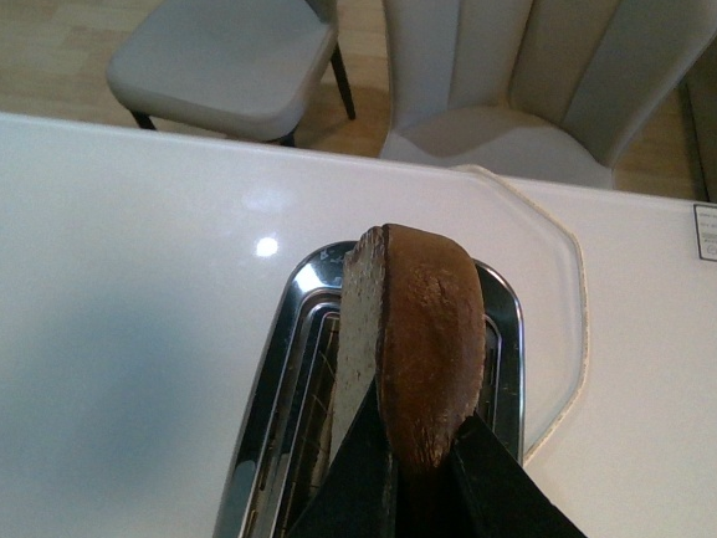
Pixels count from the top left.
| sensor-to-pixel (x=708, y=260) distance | 0.52 m |
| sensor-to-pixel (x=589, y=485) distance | 0.43 m |
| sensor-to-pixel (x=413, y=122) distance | 1.01 m |
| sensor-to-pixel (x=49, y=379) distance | 0.49 m |
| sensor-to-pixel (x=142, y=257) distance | 0.56 m |
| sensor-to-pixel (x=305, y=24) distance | 1.16 m |
